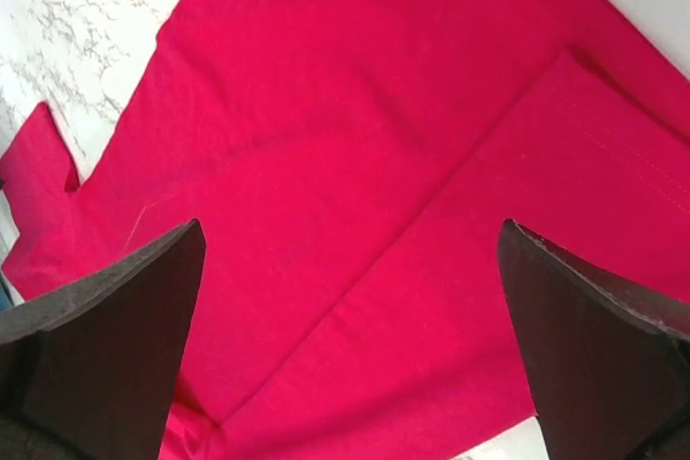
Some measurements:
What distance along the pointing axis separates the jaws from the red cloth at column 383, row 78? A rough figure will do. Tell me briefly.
Approximately 6 inches.

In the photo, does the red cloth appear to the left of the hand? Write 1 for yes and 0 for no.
0

